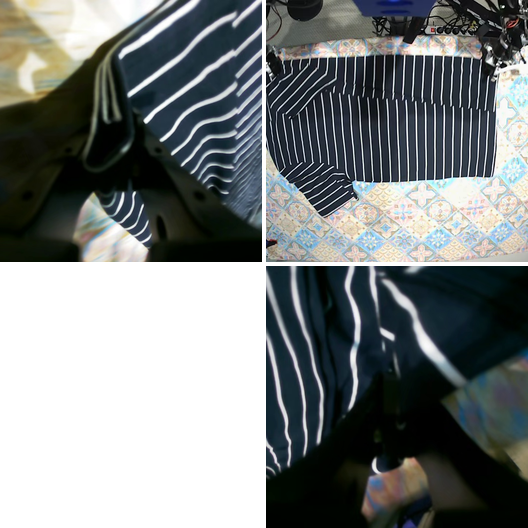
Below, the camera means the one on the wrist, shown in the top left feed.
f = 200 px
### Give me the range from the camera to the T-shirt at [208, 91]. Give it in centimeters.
about 17.9cm

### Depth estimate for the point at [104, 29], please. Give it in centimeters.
about 10.6cm

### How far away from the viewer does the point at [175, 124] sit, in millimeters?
about 167mm

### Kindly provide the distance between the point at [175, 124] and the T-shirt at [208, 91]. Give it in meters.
about 0.044m

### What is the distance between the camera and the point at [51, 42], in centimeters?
about 9.3cm

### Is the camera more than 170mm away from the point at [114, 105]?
no

